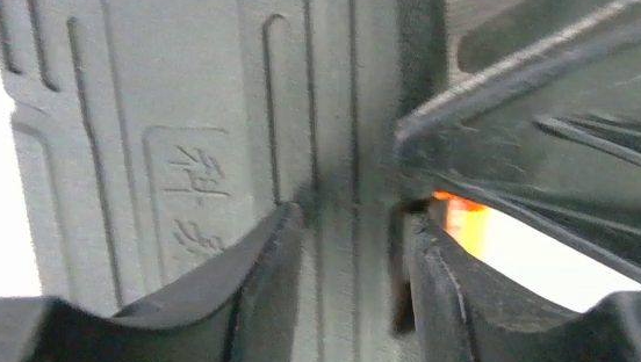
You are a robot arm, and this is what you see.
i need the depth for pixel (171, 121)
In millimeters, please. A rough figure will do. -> 151
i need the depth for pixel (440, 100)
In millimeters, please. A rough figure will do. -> 115
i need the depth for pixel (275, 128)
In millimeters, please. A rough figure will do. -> 142
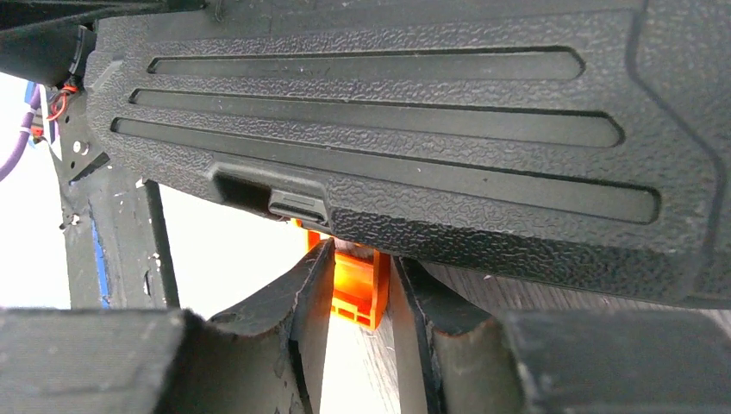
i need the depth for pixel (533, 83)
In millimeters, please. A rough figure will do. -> 72
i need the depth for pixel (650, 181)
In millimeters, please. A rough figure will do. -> 61
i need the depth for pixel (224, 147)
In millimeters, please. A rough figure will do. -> 113
